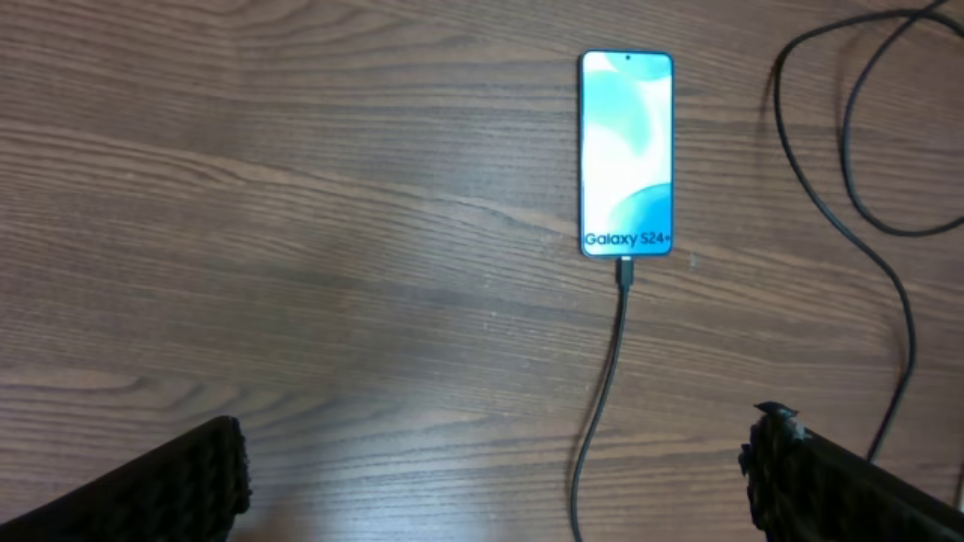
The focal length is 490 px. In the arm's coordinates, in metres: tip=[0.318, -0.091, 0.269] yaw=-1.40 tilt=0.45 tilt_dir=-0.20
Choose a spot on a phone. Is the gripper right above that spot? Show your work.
Phone: pixel (624, 76)
Where the gripper would land: (416, 301)
Error right in the picture ≈ 0.156 m
Error up in the picture ≈ 0.174 m
Picture right, in the arm's axes = (cos(yaw), sin(yaw)) = (cos(-1.40), sin(-1.40)) = (0.170, -0.985)
Picture up, in the arm's axes = (-sin(yaw), cos(yaw)) = (0.985, 0.170)
Move = error right * picture right + error up * picture up = 0.156 * (0.170, -0.985) + 0.174 * (0.985, 0.170) = (0.198, -0.124) m
New position = tip + move = (0.318, -0.091) + (0.198, -0.124) = (0.516, -0.215) m
Distance to move = sqrt(0.198^2 + (-0.124)^2) = 0.234 m
Lined up (within 0.02 m)? 0.234 >= 0.02, so no
